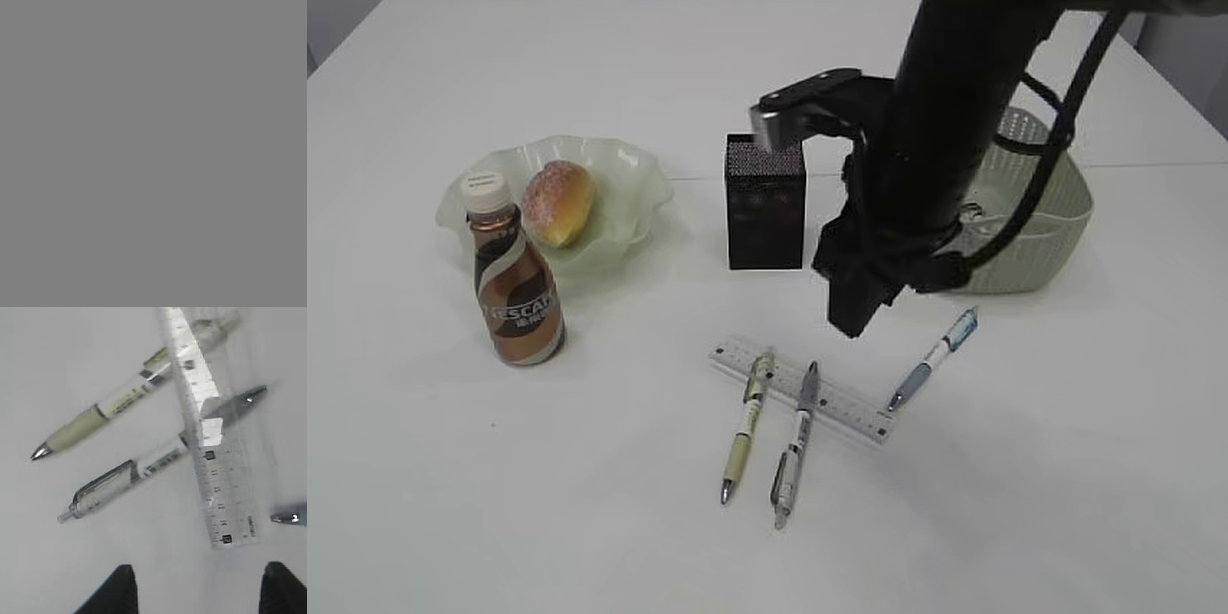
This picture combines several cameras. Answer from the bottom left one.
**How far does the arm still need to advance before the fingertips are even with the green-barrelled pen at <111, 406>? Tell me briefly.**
13.4 cm from the fingertips.

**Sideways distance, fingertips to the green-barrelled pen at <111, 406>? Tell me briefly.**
It's 4.6 cm left.

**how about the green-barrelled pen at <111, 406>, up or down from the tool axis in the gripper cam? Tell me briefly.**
Up in the wrist-cam view.

